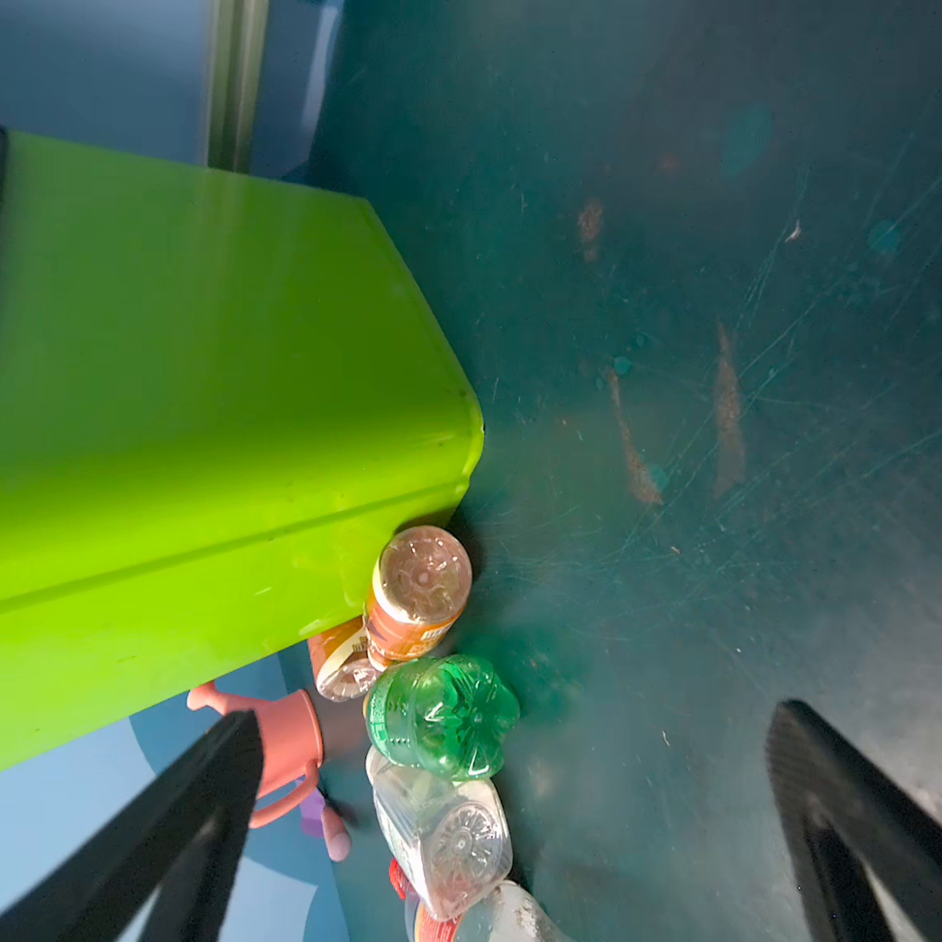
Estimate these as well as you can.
**Question:** How much approach distance remains between the fingertips and the green bottle at pixel (443,711)? Measure in inches. Roughly is fine.
**Answer:** 5

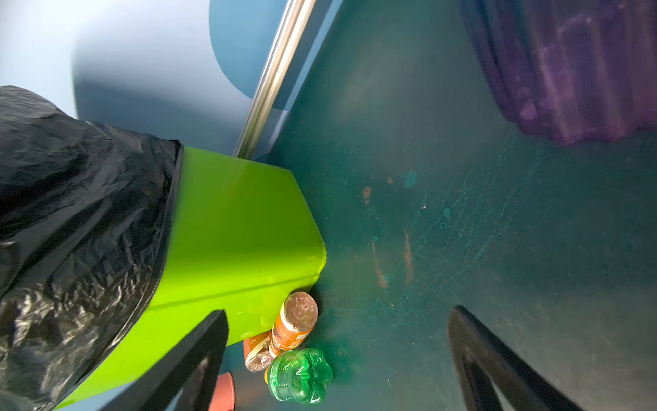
**Question:** How much approach distance remains between the fingertips and the green bottle at pixel (299,373)? Measure in inches. Roughly is fine.
**Answer:** 5

